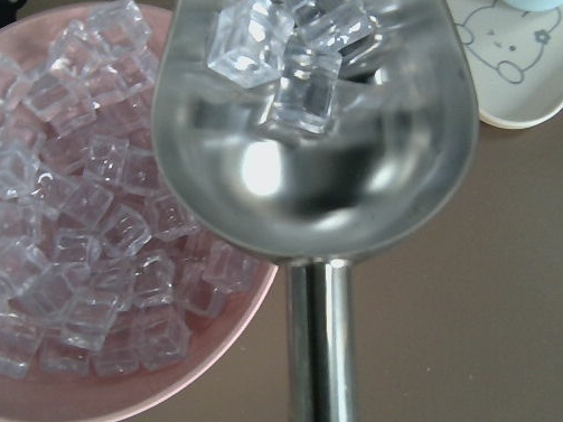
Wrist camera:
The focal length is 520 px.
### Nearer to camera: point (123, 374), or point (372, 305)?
point (123, 374)

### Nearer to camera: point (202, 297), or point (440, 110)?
point (440, 110)

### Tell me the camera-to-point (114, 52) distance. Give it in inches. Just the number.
11.4

